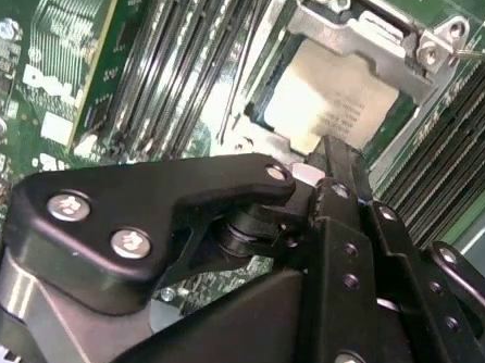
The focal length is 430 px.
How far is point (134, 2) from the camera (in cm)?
14.3
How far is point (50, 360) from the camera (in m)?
0.07
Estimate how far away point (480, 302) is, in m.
0.11
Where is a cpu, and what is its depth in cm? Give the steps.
Pixel: (325, 97)
Opposite edges: (300, 151), (357, 57)
Size in the image = √((357 − 300)² + (151 − 57)²) = 110 px
Actual size ≈ 4.4 cm
Distance from the camera = focal length × actual size / size in the image = 430 × 4.4 / 110 = 17.2 cm
